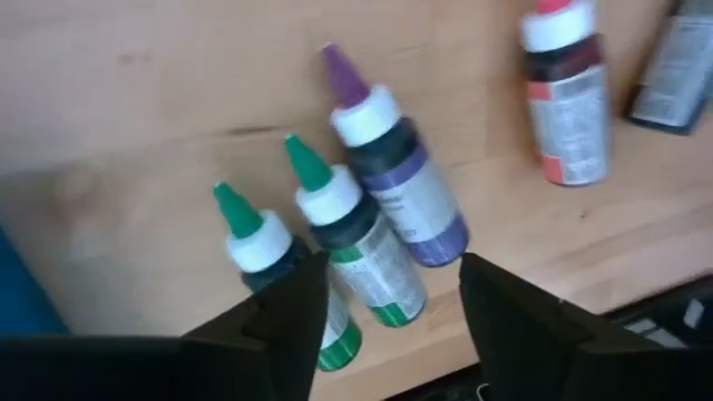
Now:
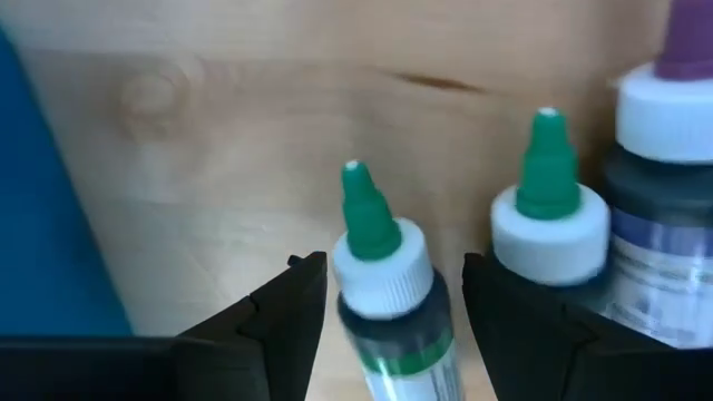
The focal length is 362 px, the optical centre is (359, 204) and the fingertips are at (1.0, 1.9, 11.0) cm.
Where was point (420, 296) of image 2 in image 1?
[284, 249]
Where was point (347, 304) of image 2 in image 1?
[242, 269]
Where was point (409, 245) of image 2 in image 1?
[269, 222]
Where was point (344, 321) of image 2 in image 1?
[242, 281]
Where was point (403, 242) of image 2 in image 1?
[265, 221]
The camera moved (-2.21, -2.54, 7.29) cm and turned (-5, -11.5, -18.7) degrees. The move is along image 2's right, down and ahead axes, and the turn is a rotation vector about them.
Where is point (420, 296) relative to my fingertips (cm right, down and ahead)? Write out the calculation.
Same point in image 1: (284, 249)
Lens distortion: small
Without the rotation = (284, 249) rotated by (5, 11.5, 18.7) degrees = (352, 203)
Parallax in y = 203 - 296 = -93 px
Pixels from centre = 203 - 204 = -1 px
Depth = (focal length * move down - pixels from centre * move ahead) / parallax = (362 * (-2.54) - (-1) * 7.29) / (-93) = (-919.48 - (-7.29)) / (-93) = -912.19 / (-93) = 9.8 cm
Right of the camera = (x - centre x) * depth / focal length = (420 - 359) * 9.8 / 362 = 1.7 cm
Down from the camera = (y - centre y) * depth / focal length = (296 - 204) * 9.8 / 362 = 2.5 cm
From the fingertips = (right, down, depth) - fingertips = (1.7, 2.5, 9.8) - (1.0, 1.9, 11.0) = (0.7, 0.6, -1.2) cm
Is that point where the fingertips would close? yes
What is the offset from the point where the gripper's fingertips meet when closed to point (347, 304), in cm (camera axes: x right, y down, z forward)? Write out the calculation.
Same point in image 1: (242, 269)
Lens distortion: small
Without the rotation = (242, 269) rotated by (5, 11.5, 18.7) degrees = (309, 208)
Parallax in y = 208 - 304 = -96 px
Pixels from centre = 208 - 204 = 4 px
Depth = (focal length * move down - pixels from centre * move ahead) / parallax = (362 * (-2.54) - 4 * 7.29) / (-96) = (-919.48 - 29.16) / (-96) = -948.64 / (-96) = 9.9 cm
Right of the camera = (x - centre x) * depth / focal length = (347 - 359) * 9.9 / 362 = -0.3 cm
Down from the camera = (y - centre y) * depth / focal length = (304 - 204) * 9.9 / 362 = 2.7 cm
From the fingertips = (right, down, depth) - fingertips = (-0.3, 2.7, 9.9) - (1.0, 1.9, 11.0) = (-1.3, 0.8, -1.1) cm
Is that point where the fingertips would close? yes
